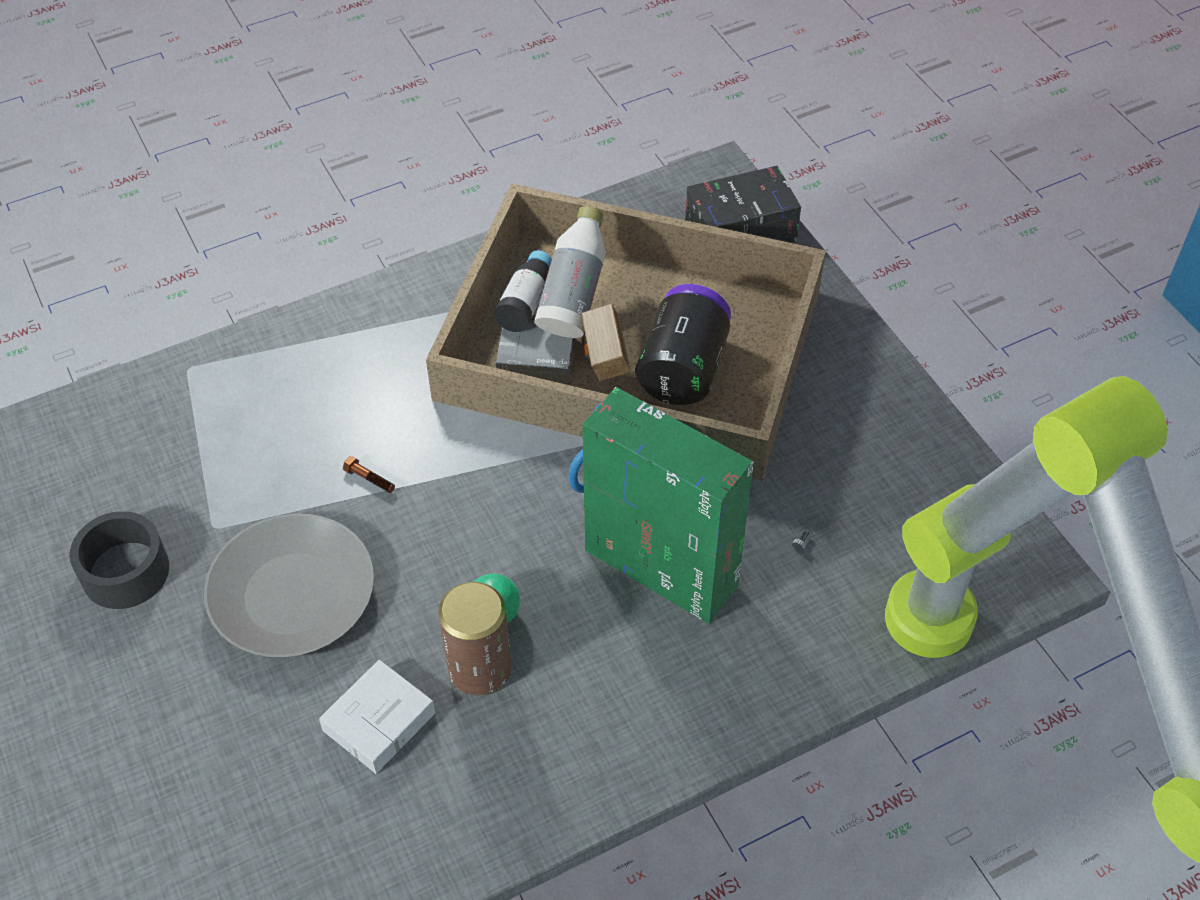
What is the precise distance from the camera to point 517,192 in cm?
195.3

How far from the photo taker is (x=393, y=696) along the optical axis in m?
1.584

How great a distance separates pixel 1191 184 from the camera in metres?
3.022

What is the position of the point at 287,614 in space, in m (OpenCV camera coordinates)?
(-0.333, 0.175, 1.670)

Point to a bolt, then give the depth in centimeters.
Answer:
(367, 474), 176.7 centimeters

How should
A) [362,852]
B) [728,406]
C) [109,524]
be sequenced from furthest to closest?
[728,406] → [109,524] → [362,852]

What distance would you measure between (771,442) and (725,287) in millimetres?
266

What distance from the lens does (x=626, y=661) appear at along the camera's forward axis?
163.9 cm

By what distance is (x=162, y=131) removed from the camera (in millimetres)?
3125

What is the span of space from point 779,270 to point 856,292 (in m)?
0.105

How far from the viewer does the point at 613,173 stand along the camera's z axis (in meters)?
3.047

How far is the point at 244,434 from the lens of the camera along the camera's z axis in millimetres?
1820

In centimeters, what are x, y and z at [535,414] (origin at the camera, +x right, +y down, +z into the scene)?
(-7.4, -4.1, 180.8)

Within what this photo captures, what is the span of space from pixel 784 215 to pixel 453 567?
623 mm

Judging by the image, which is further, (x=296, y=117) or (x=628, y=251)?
(x=296, y=117)

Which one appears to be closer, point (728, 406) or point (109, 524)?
point (109, 524)

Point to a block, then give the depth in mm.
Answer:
(605, 342), 1788 mm

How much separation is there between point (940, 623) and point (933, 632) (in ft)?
0.039

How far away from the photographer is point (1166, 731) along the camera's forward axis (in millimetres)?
1258
